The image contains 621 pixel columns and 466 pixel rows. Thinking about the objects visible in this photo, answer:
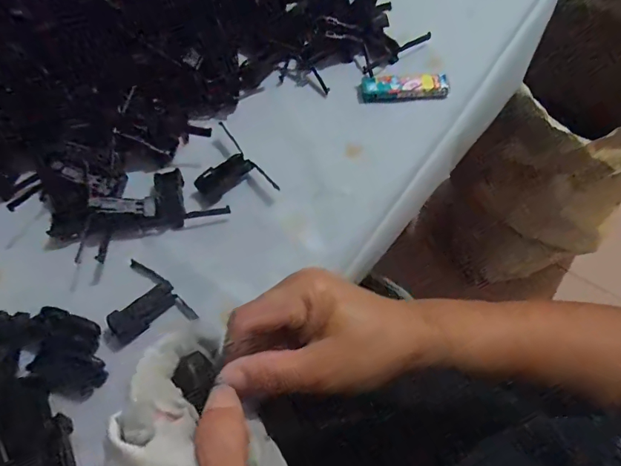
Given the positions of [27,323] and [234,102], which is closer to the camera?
[27,323]

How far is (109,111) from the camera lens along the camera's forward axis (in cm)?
35.6

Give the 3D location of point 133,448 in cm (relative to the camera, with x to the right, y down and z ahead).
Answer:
(-7.1, 8.7, 17.7)

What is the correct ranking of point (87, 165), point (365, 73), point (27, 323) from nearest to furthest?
point (27, 323) < point (87, 165) < point (365, 73)

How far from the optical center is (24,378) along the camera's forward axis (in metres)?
0.291

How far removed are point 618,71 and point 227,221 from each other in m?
0.669

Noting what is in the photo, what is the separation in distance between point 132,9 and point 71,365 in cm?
27.7

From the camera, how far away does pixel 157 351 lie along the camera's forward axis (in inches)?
8.88

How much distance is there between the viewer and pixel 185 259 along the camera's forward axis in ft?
1.087

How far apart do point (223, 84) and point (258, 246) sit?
0.166m

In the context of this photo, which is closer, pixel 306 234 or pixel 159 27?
pixel 306 234

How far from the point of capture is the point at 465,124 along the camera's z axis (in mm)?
388

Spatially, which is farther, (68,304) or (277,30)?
(277,30)

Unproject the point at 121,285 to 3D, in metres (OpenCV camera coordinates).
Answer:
(-0.139, 0.039, 0.324)

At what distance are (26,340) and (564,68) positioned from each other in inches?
34.13

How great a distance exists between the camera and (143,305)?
1.013 feet

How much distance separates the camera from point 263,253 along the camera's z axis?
1.081 feet

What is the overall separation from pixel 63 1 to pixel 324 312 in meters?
0.311

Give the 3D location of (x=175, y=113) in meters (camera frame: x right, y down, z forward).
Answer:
(-0.117, -0.105, 0.381)

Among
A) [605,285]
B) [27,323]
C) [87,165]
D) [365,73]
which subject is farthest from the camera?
[605,285]

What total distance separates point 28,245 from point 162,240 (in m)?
0.103

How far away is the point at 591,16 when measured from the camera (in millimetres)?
622

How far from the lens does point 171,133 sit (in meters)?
0.376
